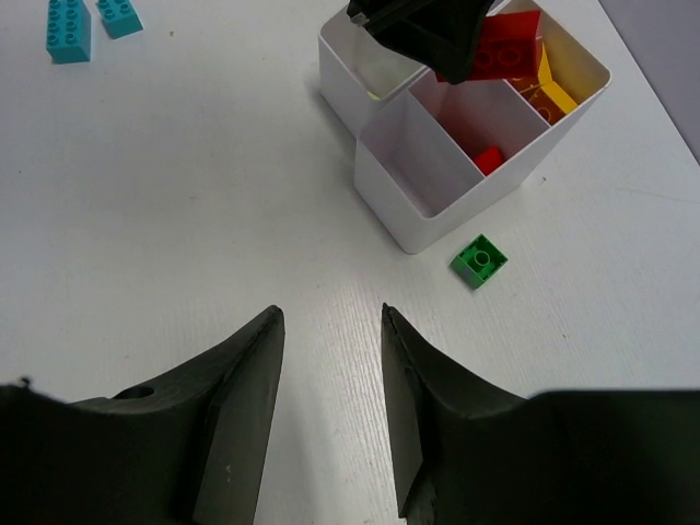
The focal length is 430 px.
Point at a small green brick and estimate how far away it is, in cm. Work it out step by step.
Location: (479, 259)
Endpoints: (462, 278), (493, 246)
Size in pixels = sqrt((493 - 462)^2 + (278 - 246)^2) = 45 px
Physical size ≈ 3.8 cm
Distance = focal length * physical size / size in pixels = 430 * 3.8 / 45 = 36.3 cm
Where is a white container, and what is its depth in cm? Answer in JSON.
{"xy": [417, 179], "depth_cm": 38.3}
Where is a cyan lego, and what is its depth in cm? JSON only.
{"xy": [63, 46], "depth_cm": 40.9}
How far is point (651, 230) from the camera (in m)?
0.401
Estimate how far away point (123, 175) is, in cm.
38.7
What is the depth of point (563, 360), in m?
0.353
